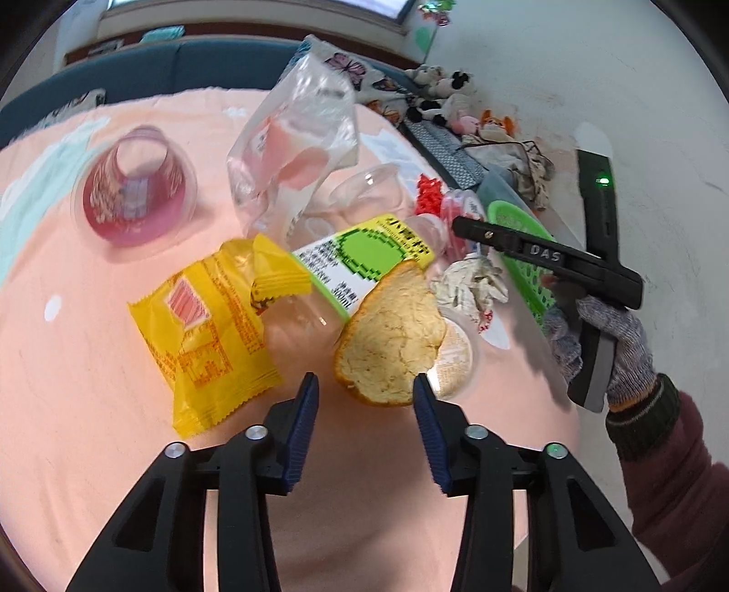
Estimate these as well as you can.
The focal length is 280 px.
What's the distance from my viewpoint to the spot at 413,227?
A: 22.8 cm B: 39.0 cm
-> A
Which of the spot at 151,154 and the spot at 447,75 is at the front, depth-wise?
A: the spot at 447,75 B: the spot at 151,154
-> B
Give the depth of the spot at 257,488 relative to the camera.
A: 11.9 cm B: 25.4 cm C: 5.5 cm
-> C
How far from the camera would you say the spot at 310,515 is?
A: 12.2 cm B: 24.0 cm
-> A
